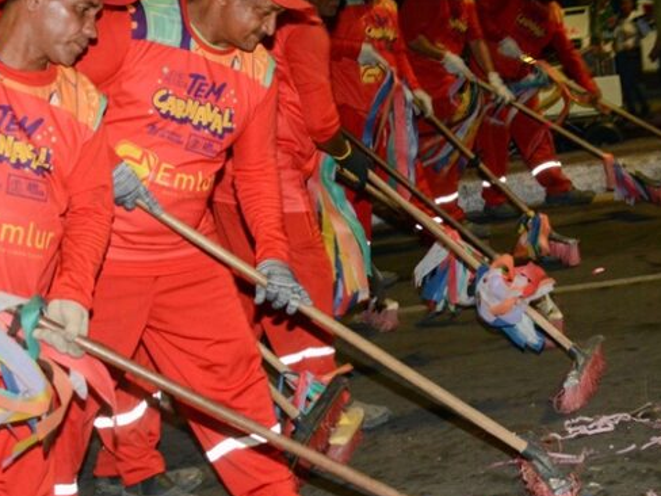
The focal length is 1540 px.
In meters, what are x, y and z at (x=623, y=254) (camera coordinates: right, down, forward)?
(1.90, 0.04, 9.94)

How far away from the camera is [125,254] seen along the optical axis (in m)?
5.33

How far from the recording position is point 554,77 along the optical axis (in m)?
12.0

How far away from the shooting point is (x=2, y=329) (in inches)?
167

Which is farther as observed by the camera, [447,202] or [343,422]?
[447,202]

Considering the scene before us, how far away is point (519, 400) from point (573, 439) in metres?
0.73

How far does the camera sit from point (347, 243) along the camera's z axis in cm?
692

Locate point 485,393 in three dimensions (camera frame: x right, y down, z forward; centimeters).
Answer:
(70, 66, 697)

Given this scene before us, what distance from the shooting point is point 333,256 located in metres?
6.82

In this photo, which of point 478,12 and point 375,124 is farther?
point 478,12

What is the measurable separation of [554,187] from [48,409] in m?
8.75

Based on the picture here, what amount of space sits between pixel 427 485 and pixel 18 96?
2.31 meters

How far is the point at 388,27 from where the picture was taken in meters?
9.52

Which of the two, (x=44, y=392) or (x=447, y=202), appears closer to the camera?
(x=44, y=392)

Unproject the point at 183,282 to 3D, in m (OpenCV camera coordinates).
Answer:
(-0.51, 0.12, 5.36)

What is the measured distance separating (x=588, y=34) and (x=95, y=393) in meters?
14.5

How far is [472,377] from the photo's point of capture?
7288mm

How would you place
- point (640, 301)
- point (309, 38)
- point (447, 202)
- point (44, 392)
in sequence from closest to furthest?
point (44, 392), point (309, 38), point (640, 301), point (447, 202)

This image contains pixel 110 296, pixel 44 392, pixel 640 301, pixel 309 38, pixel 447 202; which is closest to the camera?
pixel 44 392

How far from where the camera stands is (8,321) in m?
4.28

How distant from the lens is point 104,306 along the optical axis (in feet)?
17.3

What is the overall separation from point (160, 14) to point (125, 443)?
1660 millimetres

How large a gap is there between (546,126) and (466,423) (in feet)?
18.8
